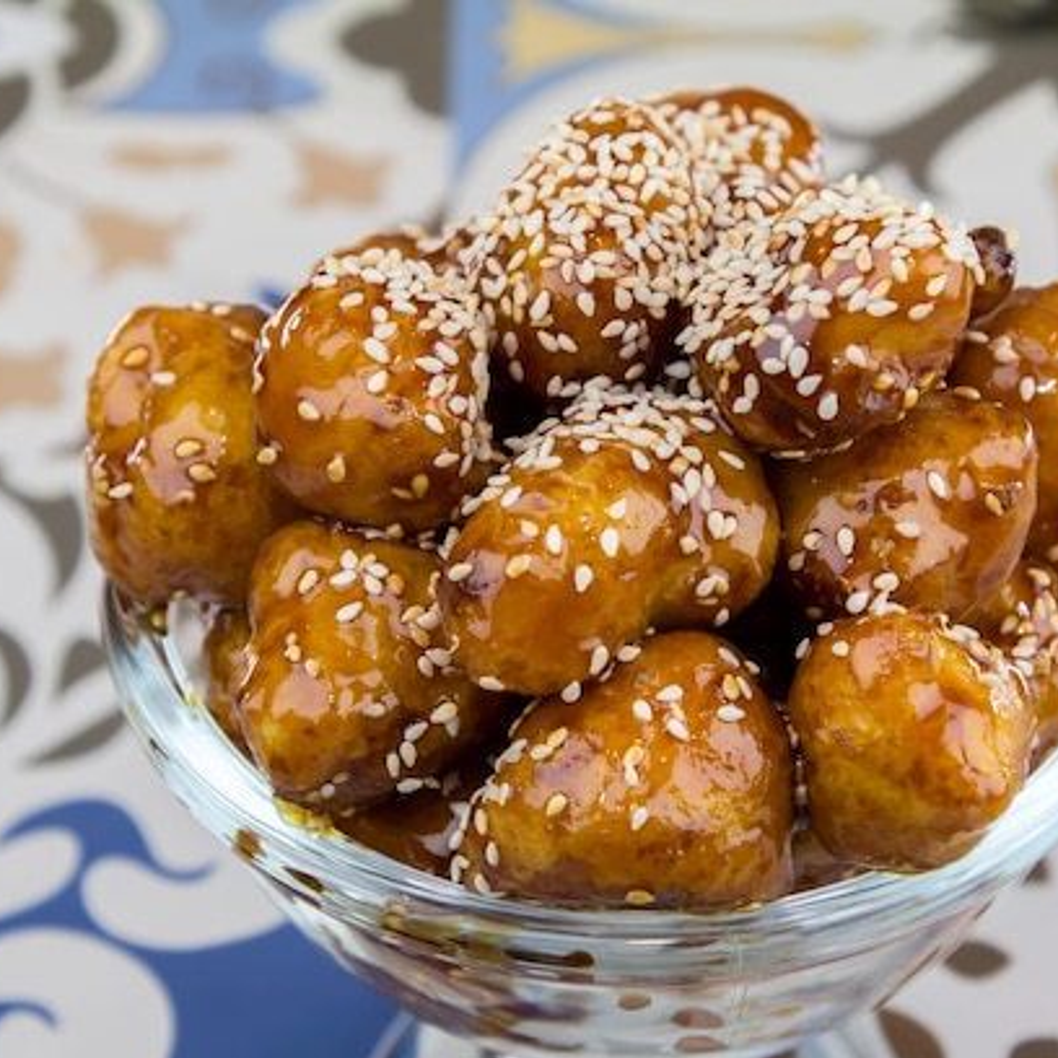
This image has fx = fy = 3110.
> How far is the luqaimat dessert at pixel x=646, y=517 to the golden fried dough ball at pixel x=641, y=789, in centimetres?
3 centimetres.
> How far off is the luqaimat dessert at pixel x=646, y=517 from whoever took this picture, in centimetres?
31 centimetres.
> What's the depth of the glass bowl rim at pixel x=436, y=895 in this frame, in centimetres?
32 centimetres.
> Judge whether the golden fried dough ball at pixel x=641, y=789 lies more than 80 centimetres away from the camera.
No.
